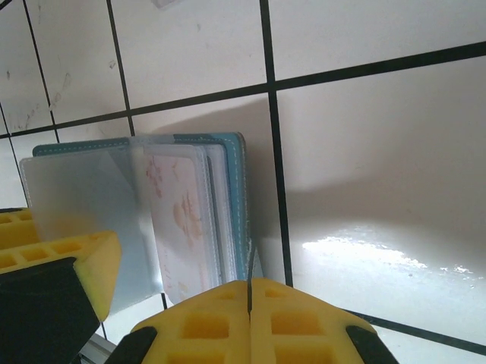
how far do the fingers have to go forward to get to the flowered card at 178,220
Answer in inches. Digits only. 2.2
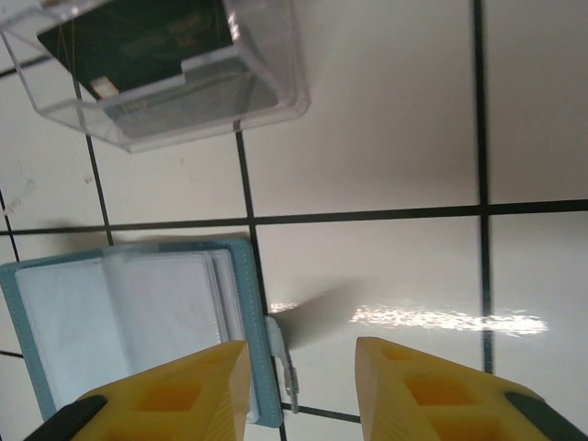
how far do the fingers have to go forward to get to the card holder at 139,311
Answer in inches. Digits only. 3.5
